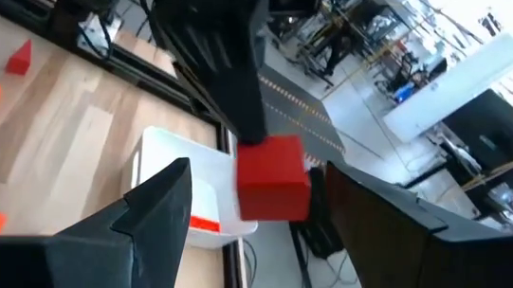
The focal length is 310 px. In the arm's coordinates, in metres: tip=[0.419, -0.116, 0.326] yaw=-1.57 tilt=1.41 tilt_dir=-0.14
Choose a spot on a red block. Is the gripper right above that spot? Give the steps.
Red block: pixel (273, 184)
Spot straight below the gripper: below the picture
Offset right in the picture ~ 0.018 m
Offset up in the picture ~ 0.014 m
Picture right, in the arm's axes = (cos(yaw), sin(yaw)) = (cos(-1.57), sin(-1.57)) = (0.001, -1.000)
Picture up, in the arm's axes = (-sin(yaw), cos(yaw)) = (1.000, 0.001)
Move = offset right * picture right + offset up * picture up = 0.018 * (0.001, -1.000) + 0.014 * (1.000, 0.001) = (0.014, -0.018) m
New position = tip + move = (0.419, -0.116) + (0.014, -0.018) = (0.433, -0.134) m
Distance to move = sqrt(0.014**2 + (-0.018)**2) = 0.023 m
Lined up (within 0.02 m)? 0.023 >= 0.02, so no
